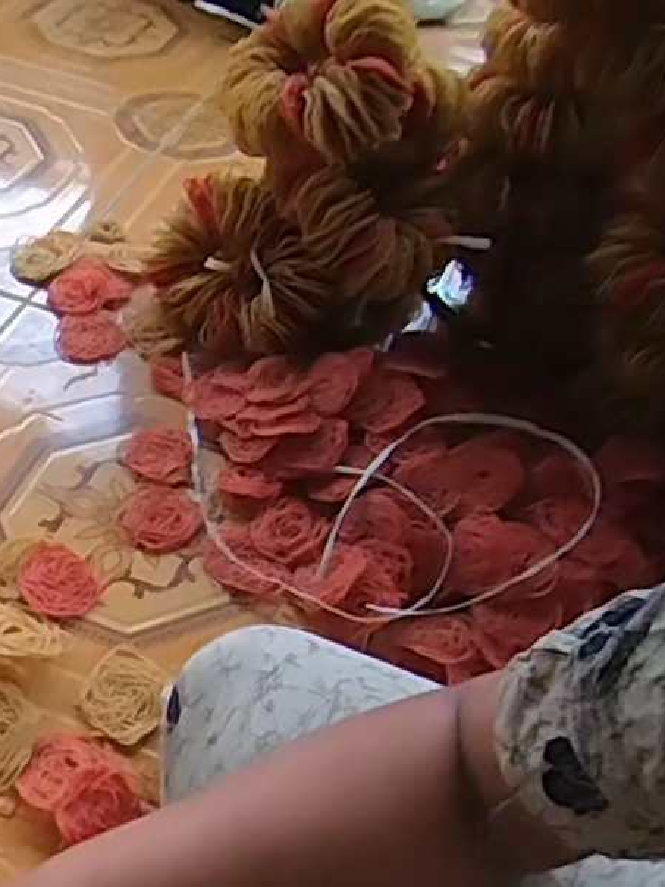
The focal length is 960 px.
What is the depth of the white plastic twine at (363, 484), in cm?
74.1
